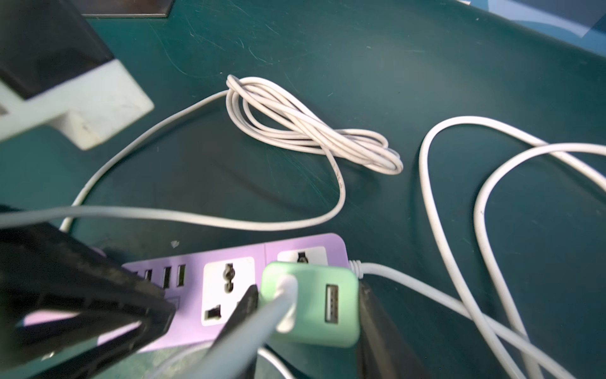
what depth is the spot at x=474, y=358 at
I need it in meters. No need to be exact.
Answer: The depth is 0.15 m.
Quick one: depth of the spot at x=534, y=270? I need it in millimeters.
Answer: 171 mm.
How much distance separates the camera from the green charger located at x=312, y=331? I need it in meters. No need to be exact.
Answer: It's roughly 0.08 m from the lens.
